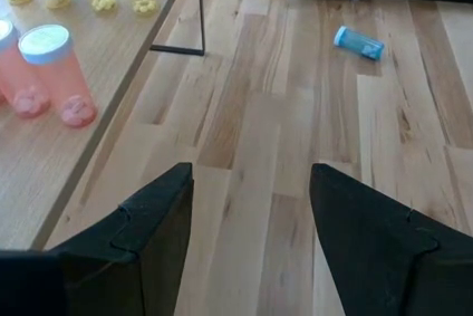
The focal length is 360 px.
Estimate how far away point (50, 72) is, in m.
0.196
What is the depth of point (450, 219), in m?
0.337
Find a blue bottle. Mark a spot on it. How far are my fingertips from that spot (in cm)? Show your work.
Where the fingertips would meet: at (259, 181), depth ≈ 11.0 cm
Blue bottle: at (350, 40), depth ≈ 48.9 cm
Forward = object depth - fingertip depth = 48.9 - 11.0 = 37.9 cm
Right of the fingertips ≈ 16.0 cm
Down from the fingertips ≈ -12.4 cm
Total distance = sqrt(forward^2 + right^2 + down^2) = sqrt(37.9^2 + 16.0^2 + (-12.4)^2) = 43.0 cm
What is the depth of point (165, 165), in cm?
38.3
